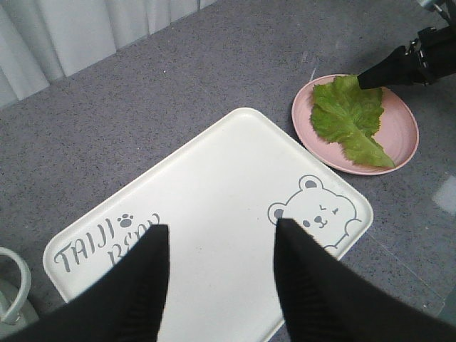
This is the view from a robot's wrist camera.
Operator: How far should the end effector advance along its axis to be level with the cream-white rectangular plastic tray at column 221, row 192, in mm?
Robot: 347
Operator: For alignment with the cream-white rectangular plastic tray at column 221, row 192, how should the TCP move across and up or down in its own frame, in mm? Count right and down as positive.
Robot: [9, 161]
